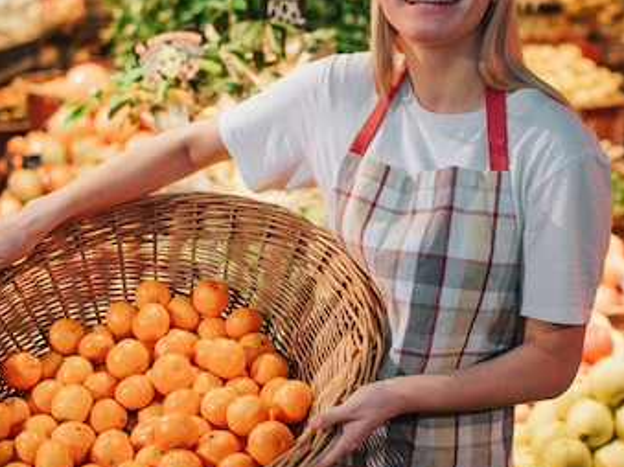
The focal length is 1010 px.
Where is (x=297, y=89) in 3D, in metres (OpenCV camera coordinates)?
(-0.03, -0.25, 1.74)

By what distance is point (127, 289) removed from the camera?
208cm

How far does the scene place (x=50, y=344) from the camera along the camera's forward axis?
6.54 ft

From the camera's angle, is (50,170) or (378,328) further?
(50,170)

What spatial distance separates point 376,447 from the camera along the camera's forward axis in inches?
64.6

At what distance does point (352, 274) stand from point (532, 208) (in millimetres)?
365

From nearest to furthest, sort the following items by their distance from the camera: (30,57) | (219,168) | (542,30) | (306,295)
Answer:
(306,295)
(219,168)
(542,30)
(30,57)

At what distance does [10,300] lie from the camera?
194 cm

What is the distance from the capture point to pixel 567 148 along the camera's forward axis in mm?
1446

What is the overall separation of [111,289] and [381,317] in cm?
70

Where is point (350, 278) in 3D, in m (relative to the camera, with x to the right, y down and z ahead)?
(0.07, 0.08, 1.71)

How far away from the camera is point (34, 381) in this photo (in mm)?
1914

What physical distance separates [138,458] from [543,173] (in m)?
0.81

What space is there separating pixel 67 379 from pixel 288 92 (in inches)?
26.5

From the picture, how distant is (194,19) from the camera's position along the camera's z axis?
13.0 ft

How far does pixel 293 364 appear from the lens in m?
1.97

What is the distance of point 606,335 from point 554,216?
5.69ft

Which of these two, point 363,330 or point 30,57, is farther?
point 30,57

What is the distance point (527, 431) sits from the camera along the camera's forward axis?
285 centimetres

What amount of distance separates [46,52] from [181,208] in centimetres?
1198

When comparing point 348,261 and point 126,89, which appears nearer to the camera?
point 348,261

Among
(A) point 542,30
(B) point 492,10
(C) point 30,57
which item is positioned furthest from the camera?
(C) point 30,57

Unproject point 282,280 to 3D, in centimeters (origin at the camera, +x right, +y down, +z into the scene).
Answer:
(-6, 9, 197)
